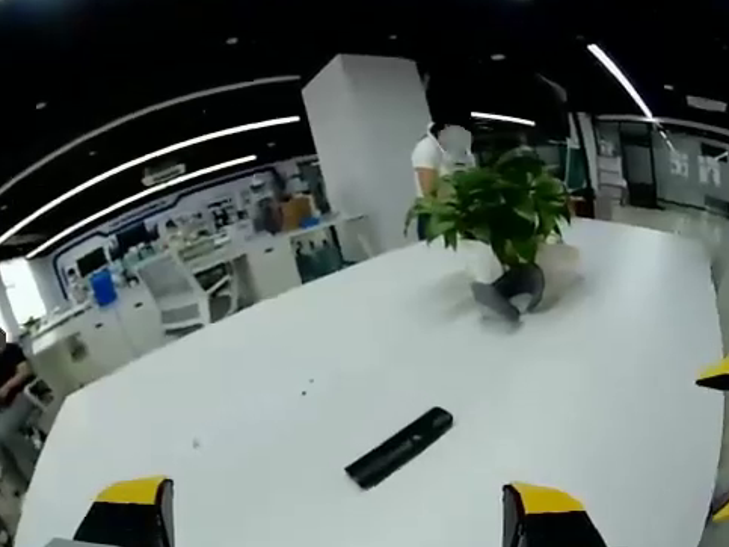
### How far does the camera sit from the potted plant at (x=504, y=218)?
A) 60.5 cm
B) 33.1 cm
A

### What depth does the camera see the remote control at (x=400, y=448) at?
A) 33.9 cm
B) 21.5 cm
A

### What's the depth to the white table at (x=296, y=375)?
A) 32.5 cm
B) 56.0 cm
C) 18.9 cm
B

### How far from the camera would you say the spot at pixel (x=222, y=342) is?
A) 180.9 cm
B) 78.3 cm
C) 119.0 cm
B

